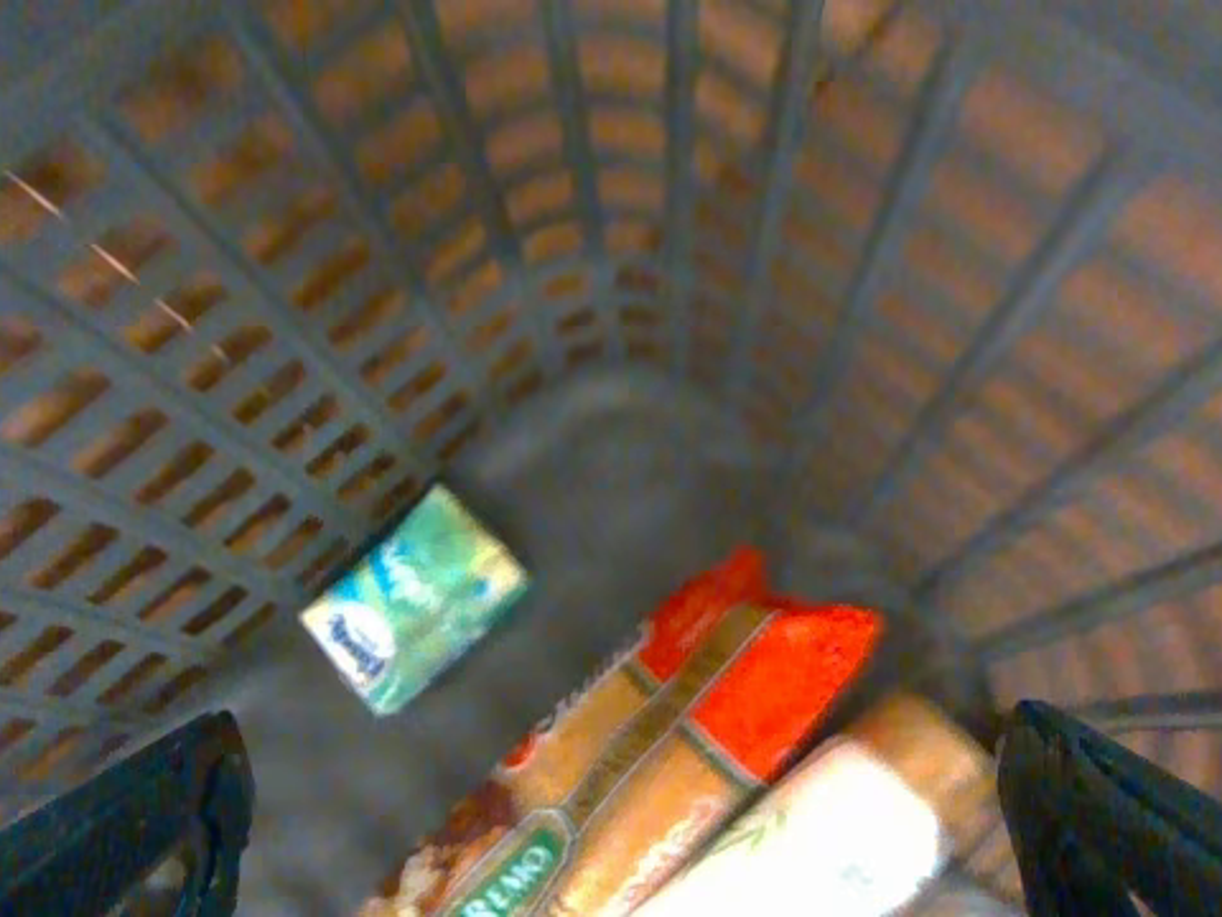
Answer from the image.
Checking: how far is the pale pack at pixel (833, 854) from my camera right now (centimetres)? Around 25.5 centimetres.
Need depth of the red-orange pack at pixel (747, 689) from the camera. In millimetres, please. That's 262 millimetres.
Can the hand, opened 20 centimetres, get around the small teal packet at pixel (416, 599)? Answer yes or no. Yes
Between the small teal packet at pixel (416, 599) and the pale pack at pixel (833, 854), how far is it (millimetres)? It's about 177 millimetres.
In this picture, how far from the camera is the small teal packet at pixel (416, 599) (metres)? About 0.326 metres.
